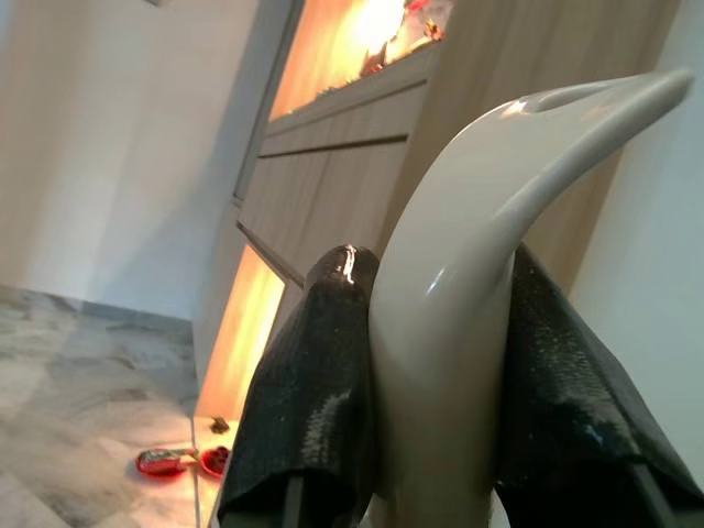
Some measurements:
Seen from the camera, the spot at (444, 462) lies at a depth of 6.3 cm.
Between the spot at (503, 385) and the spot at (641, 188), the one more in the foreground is the spot at (503, 385).
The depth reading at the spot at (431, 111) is 70.8 cm.
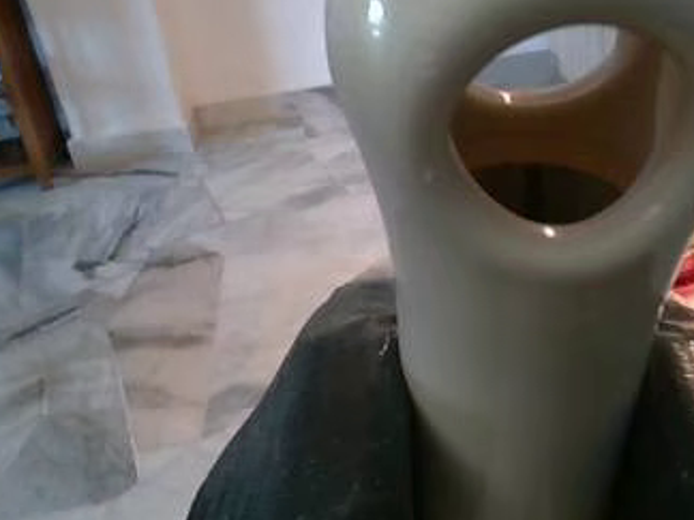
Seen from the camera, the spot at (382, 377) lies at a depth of 7.3 cm.
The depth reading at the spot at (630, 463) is 7.4 cm.
